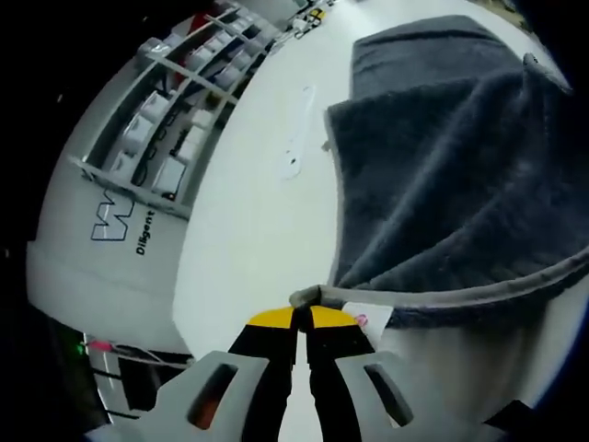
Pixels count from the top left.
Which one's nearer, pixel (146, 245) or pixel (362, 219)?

Pixel (362, 219)

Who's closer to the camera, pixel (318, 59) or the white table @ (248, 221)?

The white table @ (248, 221)

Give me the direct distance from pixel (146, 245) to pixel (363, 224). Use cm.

239.3 centimeters

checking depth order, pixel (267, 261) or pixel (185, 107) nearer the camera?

Pixel (267, 261)

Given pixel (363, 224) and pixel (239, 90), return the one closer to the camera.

Pixel (363, 224)

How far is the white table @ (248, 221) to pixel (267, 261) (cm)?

10.6 centimeters

